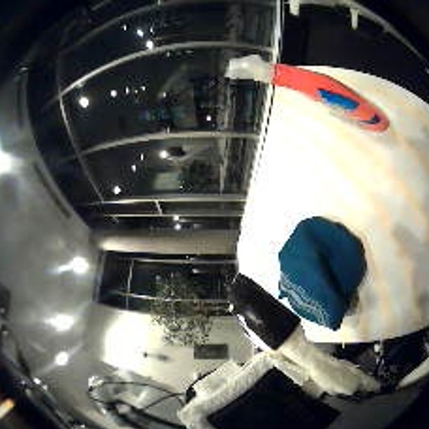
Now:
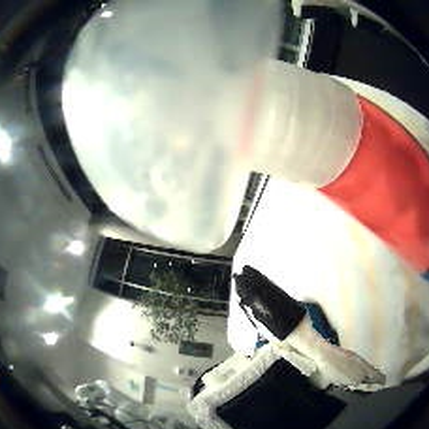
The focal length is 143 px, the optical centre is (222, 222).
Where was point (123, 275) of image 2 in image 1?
[127, 287]
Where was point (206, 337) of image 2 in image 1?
[220, 337]
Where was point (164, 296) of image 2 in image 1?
[172, 302]
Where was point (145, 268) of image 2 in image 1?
[149, 277]
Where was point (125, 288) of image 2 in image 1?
[130, 300]
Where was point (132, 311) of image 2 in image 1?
[141, 320]
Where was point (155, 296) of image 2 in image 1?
[162, 303]
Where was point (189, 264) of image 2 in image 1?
[192, 268]
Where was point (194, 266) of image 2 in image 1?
[198, 269]
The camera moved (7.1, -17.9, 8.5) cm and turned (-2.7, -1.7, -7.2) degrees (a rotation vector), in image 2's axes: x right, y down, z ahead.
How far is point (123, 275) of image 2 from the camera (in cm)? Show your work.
In image 1: (127, 287)
Lens distortion: too large to triangulate
Estimated depth: about 350.1 cm
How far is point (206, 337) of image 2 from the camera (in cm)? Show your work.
In image 1: (220, 337)
Lens distortion: too large to triangulate
Estimated depth: about 268.9 cm
